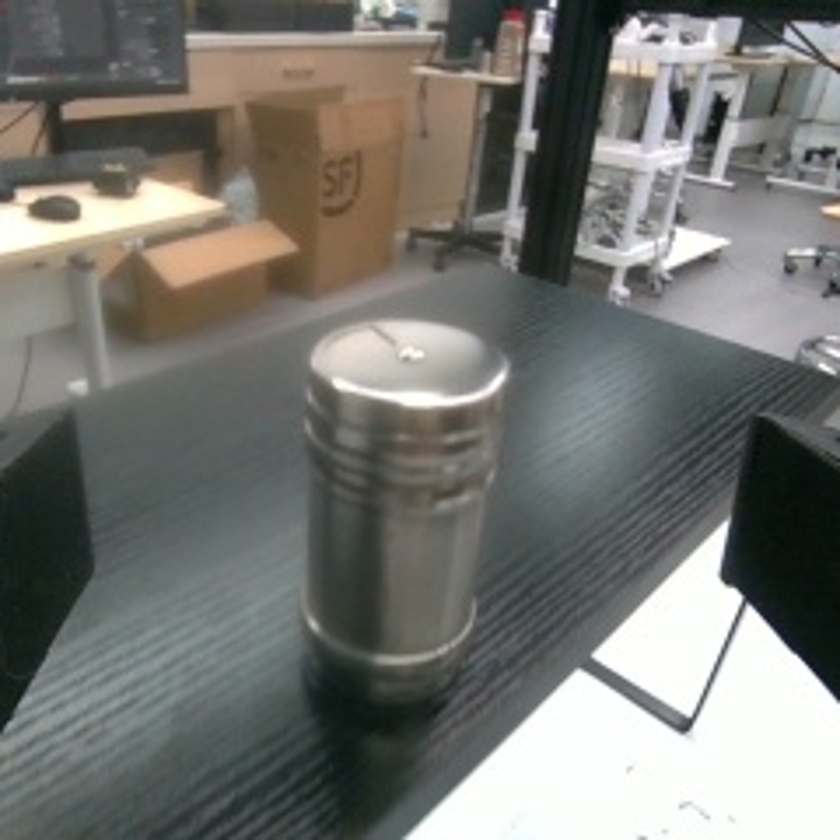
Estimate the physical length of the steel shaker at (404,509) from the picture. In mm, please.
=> 86 mm
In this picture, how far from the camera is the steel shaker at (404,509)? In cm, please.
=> 14.5 cm
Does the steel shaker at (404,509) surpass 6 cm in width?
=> No
